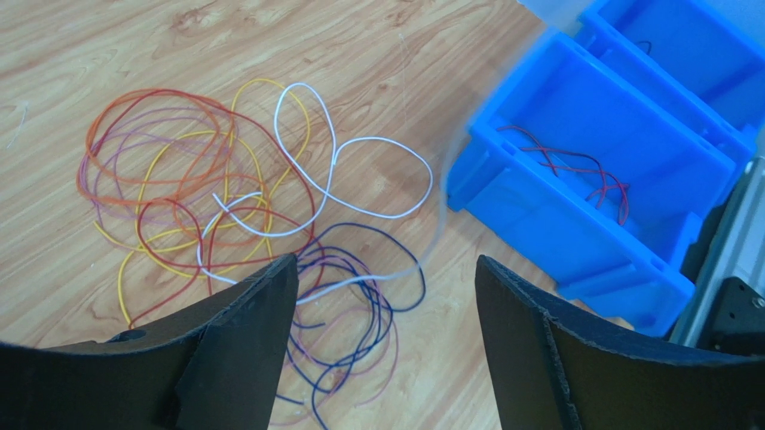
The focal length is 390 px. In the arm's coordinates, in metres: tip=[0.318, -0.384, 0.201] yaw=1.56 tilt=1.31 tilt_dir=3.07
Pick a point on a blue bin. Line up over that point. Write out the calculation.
Blue bin: pixel (564, 97)
Going straight down, the gripper lands at: (339, 335)
Offset right in the picture ≈ 0.200 m
Offset up in the picture ≈ 0.221 m
Picture right, in the arm's axes = (cos(yaw), sin(yaw)) = (cos(1.56), sin(1.56)) = (0.011, 1.000)
Picture up, in the arm's axes = (-sin(yaw), cos(yaw)) = (-1.000, 0.011)
Move = offset right × picture right + offset up × picture up = 0.200 × (0.011, 1.000) + 0.221 × (-1.000, 0.011) = (-0.219, 0.202) m
New position = tip + move = (0.318, -0.384) + (-0.219, 0.202) = (0.099, -0.182) m
Distance to move = √((-0.219)² + 0.202²) = 0.298 m
Already lined up (within 0.02 m)? 0.298 ≥ 0.02, so no
